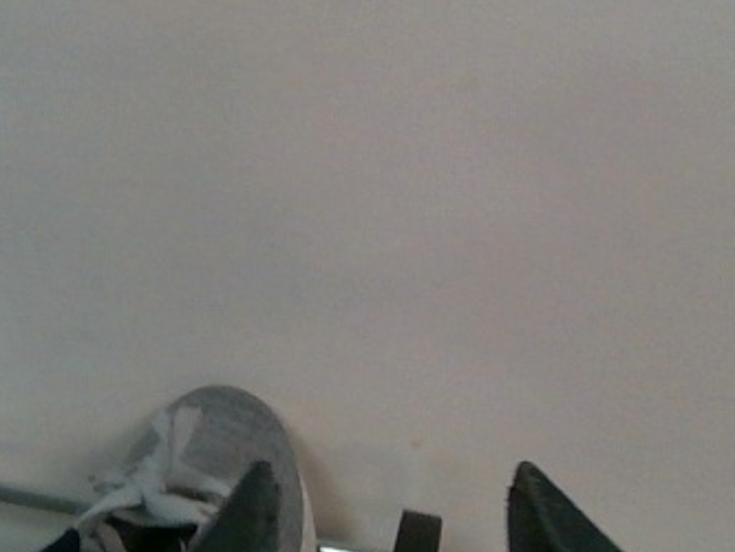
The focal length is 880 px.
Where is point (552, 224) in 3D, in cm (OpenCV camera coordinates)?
(7.2, -2.0, 34.6)

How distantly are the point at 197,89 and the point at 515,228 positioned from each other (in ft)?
0.442

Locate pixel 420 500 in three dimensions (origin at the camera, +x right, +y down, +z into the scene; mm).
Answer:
(26, 111, 435)

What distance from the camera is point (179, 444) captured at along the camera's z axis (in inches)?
13.79

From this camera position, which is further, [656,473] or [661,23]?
[656,473]

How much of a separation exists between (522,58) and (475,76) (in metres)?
0.017

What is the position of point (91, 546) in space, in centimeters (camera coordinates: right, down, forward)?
(-9.4, 9.2, 29.2)

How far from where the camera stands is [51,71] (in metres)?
0.342

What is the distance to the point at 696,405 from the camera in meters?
0.383

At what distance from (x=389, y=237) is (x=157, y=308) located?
0.375 ft

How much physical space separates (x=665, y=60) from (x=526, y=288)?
10.3cm

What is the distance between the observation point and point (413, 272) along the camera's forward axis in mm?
366

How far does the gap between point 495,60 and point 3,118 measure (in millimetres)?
200

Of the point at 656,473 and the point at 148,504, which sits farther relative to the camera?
the point at 656,473

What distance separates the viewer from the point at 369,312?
38.0 cm

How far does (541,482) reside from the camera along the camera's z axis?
3.63 inches

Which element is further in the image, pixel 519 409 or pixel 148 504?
pixel 519 409

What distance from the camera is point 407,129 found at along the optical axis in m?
0.333

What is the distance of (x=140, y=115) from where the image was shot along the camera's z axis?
0.346 meters

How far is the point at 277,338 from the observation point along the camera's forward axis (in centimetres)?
39.4

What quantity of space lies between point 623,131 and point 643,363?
0.106m
